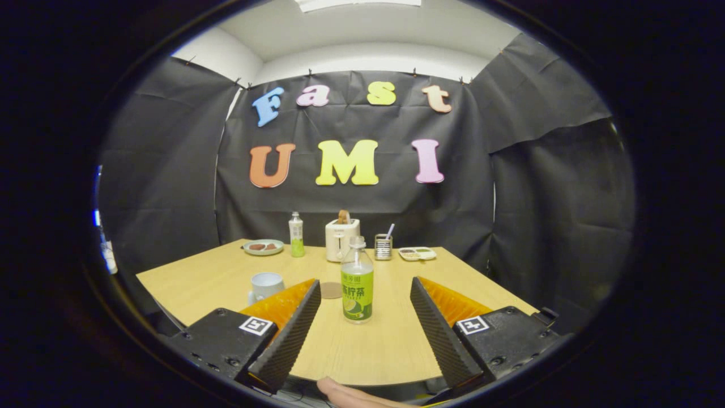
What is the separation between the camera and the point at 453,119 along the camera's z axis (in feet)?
3.15

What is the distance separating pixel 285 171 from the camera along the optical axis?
0.98 meters

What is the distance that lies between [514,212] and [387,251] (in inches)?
29.14

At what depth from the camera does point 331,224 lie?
740 millimetres

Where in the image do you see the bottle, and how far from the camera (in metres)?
[357, 280], 0.297 metres

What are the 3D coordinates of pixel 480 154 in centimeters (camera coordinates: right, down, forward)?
(70.9, -38.2, 94.7)

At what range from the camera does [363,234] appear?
979 mm

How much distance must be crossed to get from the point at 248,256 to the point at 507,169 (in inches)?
56.03

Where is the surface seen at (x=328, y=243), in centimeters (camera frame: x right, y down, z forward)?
(-15.1, 15.8, 68.5)

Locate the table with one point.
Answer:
(374, 345)

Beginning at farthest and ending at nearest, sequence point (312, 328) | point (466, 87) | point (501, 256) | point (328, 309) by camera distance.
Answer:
point (466, 87)
point (501, 256)
point (328, 309)
point (312, 328)

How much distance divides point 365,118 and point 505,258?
4.209 feet

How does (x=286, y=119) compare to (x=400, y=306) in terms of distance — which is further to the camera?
(x=286, y=119)

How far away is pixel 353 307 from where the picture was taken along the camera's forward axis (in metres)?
0.30

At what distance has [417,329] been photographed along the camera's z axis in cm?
27.0

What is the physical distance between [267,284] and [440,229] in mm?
914

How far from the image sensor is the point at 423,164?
98.1 centimetres

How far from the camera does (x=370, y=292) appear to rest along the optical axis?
1.011 ft
